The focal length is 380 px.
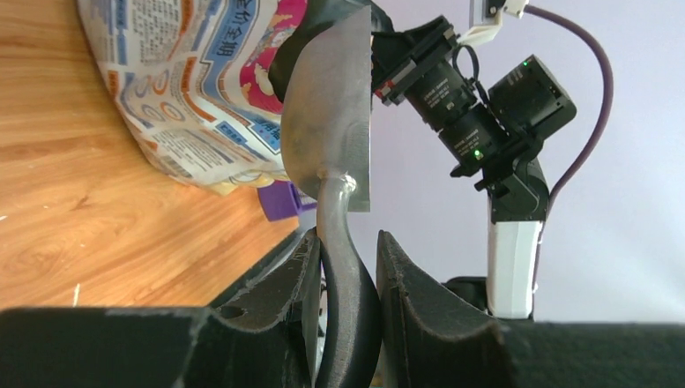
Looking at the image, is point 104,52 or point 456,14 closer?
point 104,52

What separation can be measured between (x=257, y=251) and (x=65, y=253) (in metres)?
0.372

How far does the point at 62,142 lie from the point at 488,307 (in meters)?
0.556

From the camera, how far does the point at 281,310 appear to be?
7.2 centimetres

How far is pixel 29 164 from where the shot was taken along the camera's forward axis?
369 millimetres

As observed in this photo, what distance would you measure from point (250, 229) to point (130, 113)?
373mm

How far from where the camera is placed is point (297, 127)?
162mm

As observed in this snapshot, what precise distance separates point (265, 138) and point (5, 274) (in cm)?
25.9

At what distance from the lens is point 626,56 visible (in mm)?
688

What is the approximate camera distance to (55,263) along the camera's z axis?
0.385 m

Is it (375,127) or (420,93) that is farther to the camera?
(375,127)

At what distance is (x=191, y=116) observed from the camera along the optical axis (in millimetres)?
343

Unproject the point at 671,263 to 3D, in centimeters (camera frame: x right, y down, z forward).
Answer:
(67.7, 14.3, 75.5)

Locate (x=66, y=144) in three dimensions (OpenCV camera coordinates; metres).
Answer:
(-0.289, -0.052, 0.404)

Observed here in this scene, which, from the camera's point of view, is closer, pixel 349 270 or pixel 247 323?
pixel 247 323

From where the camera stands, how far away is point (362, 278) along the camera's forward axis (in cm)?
11.6

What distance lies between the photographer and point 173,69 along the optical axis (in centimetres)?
33.2

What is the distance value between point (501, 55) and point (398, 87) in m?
0.483

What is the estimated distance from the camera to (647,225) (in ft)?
2.460

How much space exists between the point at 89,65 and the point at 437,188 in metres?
0.673

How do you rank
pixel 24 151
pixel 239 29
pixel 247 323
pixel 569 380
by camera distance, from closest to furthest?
pixel 569 380, pixel 247 323, pixel 239 29, pixel 24 151

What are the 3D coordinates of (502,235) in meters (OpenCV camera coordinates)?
(0.189, 0.048, 0.443)

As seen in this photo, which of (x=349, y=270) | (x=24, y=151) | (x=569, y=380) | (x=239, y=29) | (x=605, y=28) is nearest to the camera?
(x=569, y=380)
